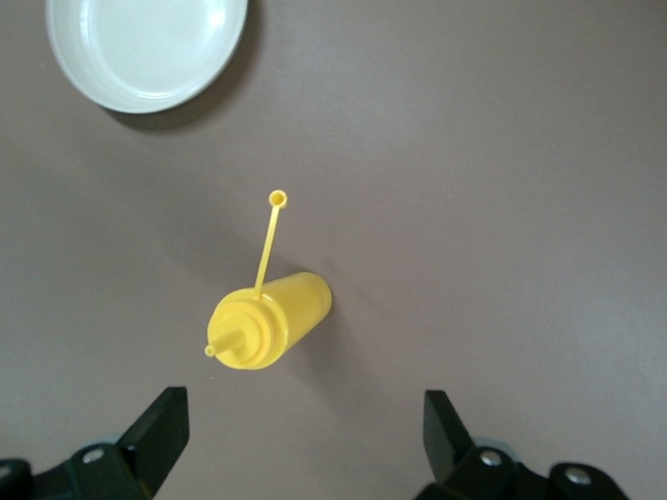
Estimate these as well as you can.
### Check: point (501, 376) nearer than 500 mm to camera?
Yes.

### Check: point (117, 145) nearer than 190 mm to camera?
No.

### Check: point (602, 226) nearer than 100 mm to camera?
No.

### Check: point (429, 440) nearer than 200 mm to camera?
Yes.

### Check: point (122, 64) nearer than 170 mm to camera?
No.

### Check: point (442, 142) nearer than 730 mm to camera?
Yes.

